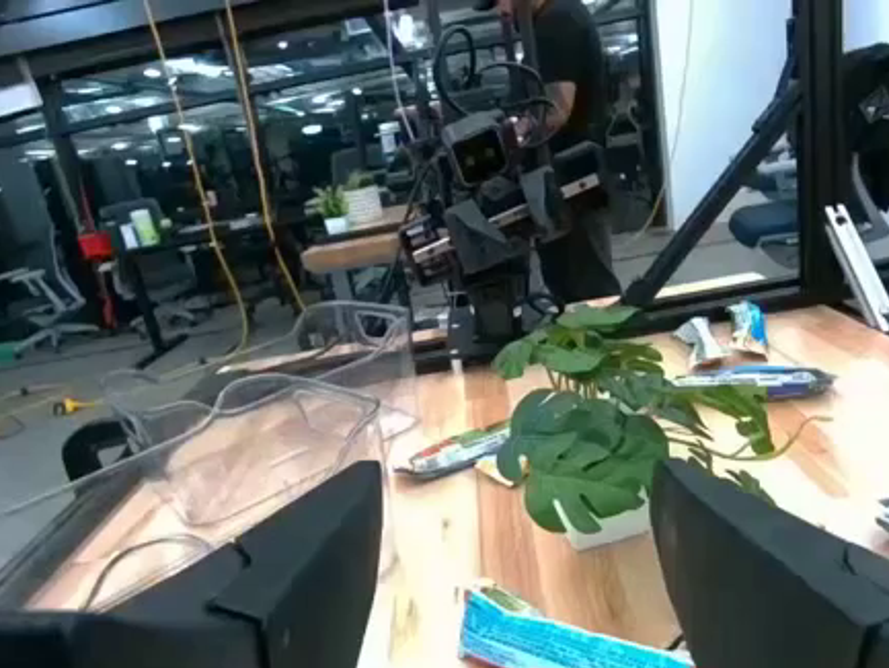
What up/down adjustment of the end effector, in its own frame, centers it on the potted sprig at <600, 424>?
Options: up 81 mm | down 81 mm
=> down 81 mm
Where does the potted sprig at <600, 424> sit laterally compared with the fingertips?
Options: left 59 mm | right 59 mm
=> right 59 mm
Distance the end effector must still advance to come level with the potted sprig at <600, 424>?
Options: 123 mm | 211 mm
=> 211 mm
